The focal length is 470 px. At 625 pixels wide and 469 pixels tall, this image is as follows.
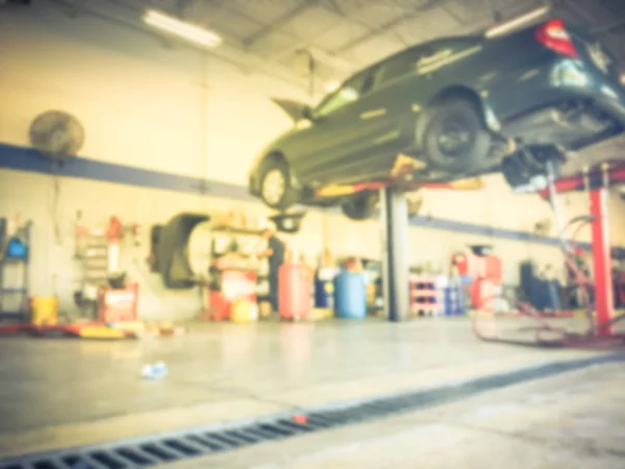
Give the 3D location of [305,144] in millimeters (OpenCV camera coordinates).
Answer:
(-86, -1145, 5910)

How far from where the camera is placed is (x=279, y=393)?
1560mm

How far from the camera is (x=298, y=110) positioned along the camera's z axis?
18.4 ft

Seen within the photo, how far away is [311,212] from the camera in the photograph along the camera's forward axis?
941 centimetres

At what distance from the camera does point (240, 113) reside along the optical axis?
28.8ft

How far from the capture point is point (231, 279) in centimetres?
712

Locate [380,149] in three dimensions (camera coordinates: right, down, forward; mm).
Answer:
(747, -930, 5094)

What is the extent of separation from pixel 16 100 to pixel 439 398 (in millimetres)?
6961

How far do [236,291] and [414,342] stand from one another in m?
4.32

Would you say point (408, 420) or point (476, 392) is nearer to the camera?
point (408, 420)

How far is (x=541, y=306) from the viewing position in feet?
38.8

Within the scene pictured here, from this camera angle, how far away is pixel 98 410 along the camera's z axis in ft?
4.45

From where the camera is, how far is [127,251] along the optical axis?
7164 millimetres

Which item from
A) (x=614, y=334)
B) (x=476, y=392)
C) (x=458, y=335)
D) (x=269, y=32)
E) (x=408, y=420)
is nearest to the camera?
(x=408, y=420)

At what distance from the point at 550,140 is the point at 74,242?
6.11 m

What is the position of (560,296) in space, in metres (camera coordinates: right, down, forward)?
(6.27, 1.57, 11.74)

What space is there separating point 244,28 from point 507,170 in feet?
18.5

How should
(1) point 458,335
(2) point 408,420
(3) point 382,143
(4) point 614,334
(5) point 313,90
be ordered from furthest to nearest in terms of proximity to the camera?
(5) point 313,90
(3) point 382,143
(1) point 458,335
(4) point 614,334
(2) point 408,420

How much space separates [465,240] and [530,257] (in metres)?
3.35

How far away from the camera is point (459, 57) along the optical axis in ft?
13.4

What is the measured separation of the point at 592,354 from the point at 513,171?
2.66 m

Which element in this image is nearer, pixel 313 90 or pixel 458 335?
pixel 458 335

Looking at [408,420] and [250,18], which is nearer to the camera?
[408,420]
